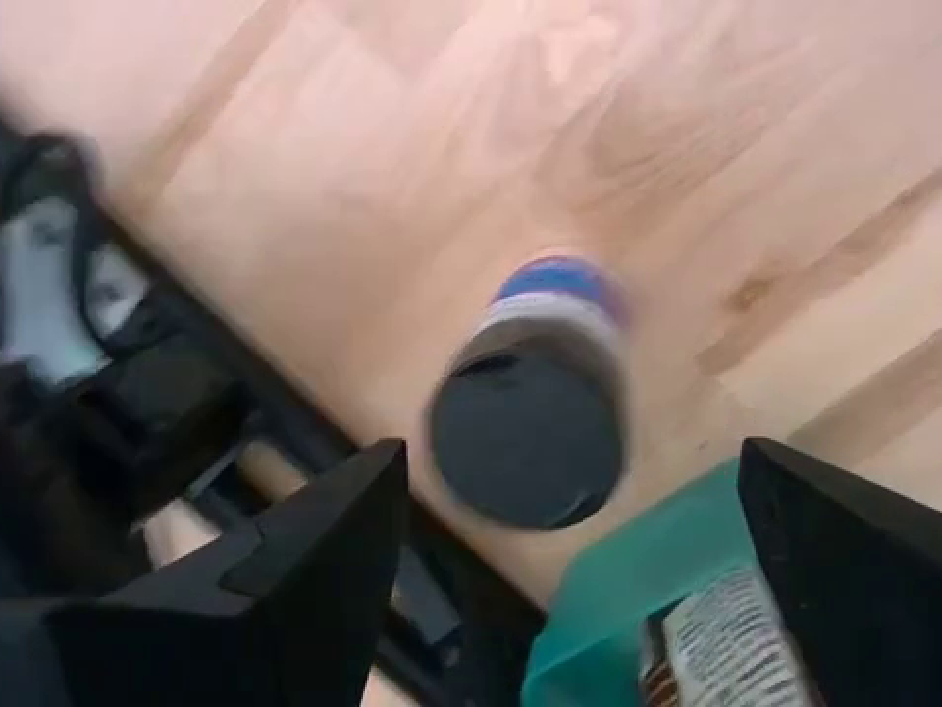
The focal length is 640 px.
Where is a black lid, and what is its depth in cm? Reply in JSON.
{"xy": [524, 411], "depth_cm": 14.0}
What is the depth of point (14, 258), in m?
0.244
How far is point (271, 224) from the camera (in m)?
0.250
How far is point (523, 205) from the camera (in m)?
0.233
